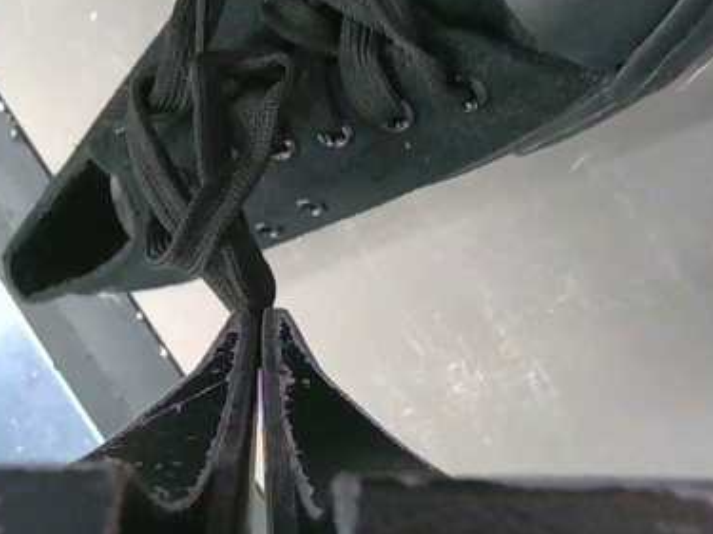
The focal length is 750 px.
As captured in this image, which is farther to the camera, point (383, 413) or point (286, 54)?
point (383, 413)

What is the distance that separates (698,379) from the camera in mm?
197

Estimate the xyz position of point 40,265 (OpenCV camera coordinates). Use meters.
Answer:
(-0.112, -0.001, 0.254)

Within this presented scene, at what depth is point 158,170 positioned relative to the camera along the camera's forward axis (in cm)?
15.8

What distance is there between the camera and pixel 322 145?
0.17m

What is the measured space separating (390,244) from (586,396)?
72 millimetres

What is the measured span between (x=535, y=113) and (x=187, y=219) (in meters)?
0.07

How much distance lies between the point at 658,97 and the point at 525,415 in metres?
0.11

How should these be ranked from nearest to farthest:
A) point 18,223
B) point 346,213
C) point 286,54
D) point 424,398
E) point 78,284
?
point 286,54, point 346,213, point 78,284, point 424,398, point 18,223

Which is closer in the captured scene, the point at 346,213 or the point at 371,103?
the point at 371,103

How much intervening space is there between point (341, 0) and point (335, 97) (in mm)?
21

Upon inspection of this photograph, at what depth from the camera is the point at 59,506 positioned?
0.03 meters

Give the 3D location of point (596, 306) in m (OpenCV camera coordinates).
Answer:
(0.063, 0.010, 0.206)

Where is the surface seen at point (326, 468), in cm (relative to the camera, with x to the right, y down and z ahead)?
(-0.3, 2.0, 7.7)

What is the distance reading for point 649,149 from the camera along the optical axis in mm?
178

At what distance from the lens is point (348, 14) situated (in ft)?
0.49

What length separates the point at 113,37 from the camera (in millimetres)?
278

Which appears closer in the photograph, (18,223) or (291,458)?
(291,458)

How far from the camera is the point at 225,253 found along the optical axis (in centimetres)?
14.4

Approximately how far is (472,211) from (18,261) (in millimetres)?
154

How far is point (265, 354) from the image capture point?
11.9 centimetres

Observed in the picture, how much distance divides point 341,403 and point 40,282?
0.616ft

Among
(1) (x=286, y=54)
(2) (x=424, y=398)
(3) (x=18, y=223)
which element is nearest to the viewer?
(1) (x=286, y=54)
